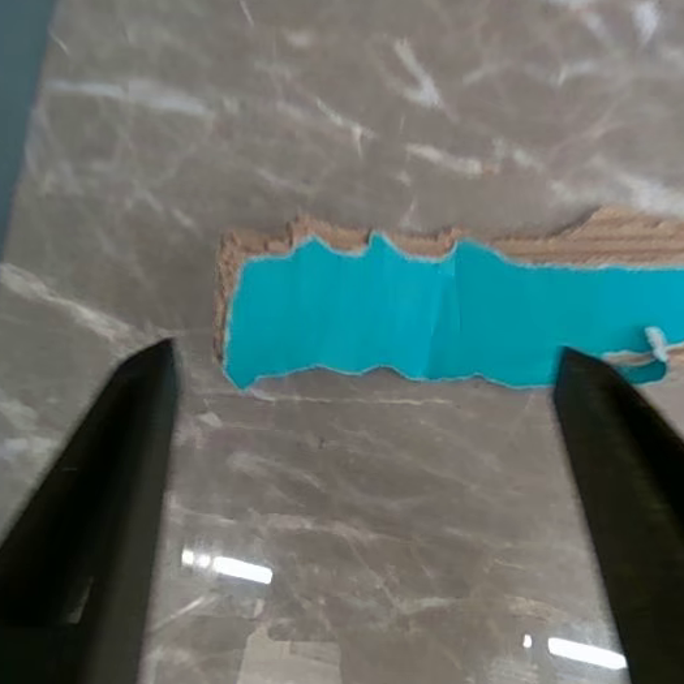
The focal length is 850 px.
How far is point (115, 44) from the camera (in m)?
0.236
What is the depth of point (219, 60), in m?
0.233
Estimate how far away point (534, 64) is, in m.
0.228
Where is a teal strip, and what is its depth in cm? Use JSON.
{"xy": [467, 315], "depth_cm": 21.9}
